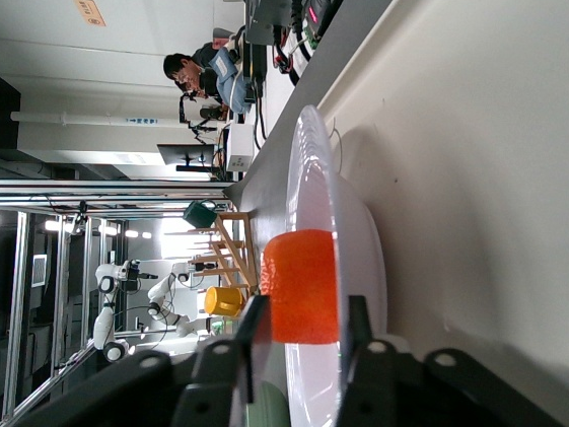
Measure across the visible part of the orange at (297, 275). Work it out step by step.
Real size ≈ 6.0 cm
Opposite edges: (296, 231), (301, 343)
Size in pixels = √((301 − 296)² + (343 − 231)²) = 112 px
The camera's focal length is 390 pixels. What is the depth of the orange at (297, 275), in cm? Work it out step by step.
Distance from the camera = focal length × real size ÷ size in pixels = 390 × 6.0 ÷ 112 = 20.9 cm
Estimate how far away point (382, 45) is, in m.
0.222
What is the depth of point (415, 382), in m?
0.108
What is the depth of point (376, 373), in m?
0.104
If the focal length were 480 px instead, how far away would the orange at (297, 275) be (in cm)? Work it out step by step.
Distance from the camera = focal length × real size ÷ size in pixels = 480 × 6.0 ÷ 112 = 25.7 cm
